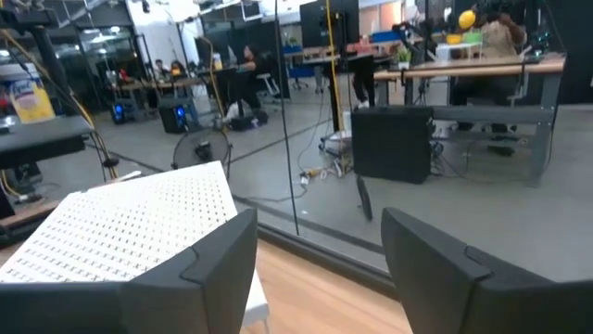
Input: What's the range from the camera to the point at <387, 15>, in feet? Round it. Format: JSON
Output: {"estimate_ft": 14}
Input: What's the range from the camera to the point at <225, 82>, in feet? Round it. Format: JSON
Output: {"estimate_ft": 13}
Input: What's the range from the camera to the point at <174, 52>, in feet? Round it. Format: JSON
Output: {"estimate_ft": 16}
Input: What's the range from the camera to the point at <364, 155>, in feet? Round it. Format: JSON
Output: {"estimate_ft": 9}
